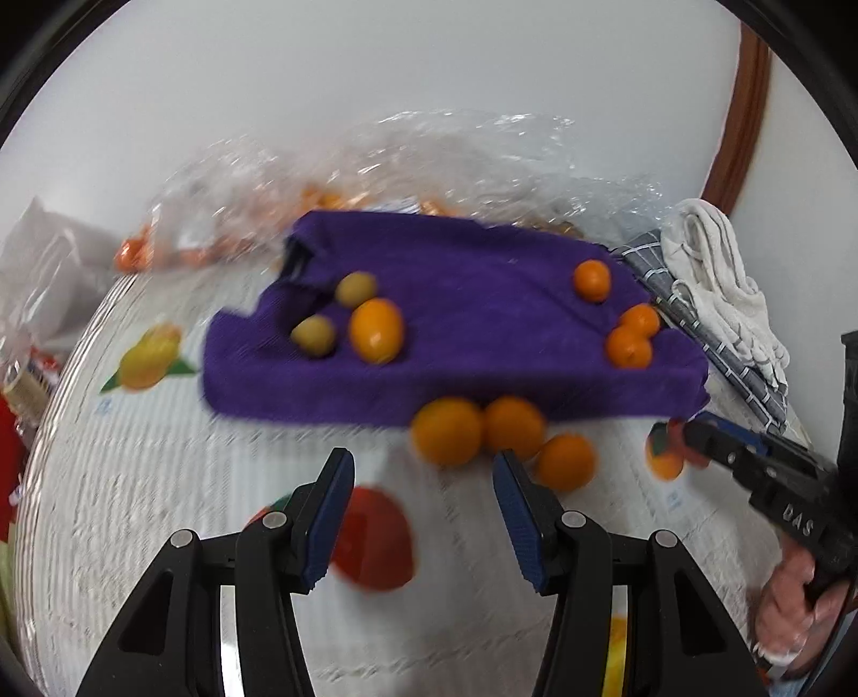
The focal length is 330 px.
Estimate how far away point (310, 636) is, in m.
0.10
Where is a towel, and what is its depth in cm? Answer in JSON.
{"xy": [692, 265], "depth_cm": 33.0}
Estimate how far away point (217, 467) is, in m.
0.14
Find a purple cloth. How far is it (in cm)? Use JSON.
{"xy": [496, 318], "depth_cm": 24.9}
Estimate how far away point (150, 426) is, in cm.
14.5
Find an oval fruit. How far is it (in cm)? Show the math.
Pixel: (376, 327)
Edges: (349, 331), (404, 331)
Size in the image = 404 - 349 = 55 px
True size ≈ 3.2 cm
Distance from the camera = focal length * true size / size in the image = 330 * 3.2 / 55 = 19.2 cm
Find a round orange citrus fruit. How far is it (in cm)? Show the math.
Pixel: (448, 427)
Edges: (410, 431), (481, 431)
Size in the image = 481 - 410 = 71 px
True size ≈ 3.4 cm
Distance from the camera = focal length * true size / size in the image = 330 * 3.4 / 71 = 15.8 cm
